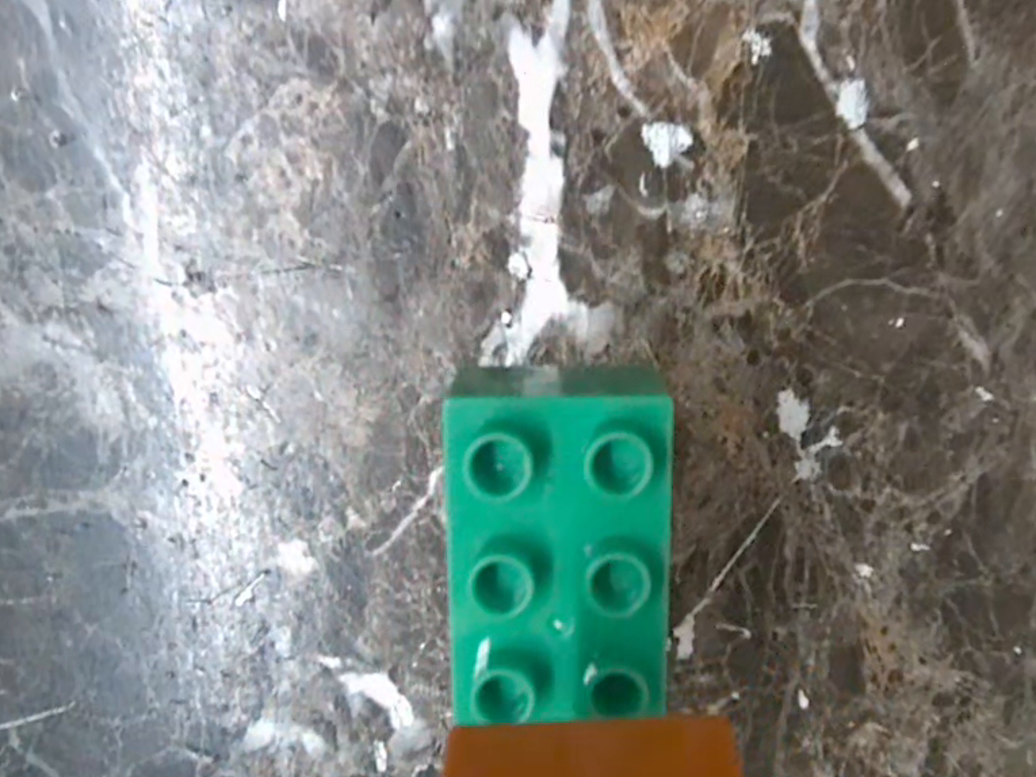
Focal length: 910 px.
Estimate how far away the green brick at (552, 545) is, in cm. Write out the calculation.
Physical size ≈ 3.1 cm
Edges: (447, 547), (669, 544)
Size in pixels = sqrt((669 - 447)^2 + (547 - 544)^2) = 222 px
Depth = focal length * physical size / size in pixels = 910 * 3.1 / 222 = 12.7 cm
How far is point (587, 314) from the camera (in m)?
0.198
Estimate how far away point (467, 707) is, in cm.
13.1
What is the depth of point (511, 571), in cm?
12.8
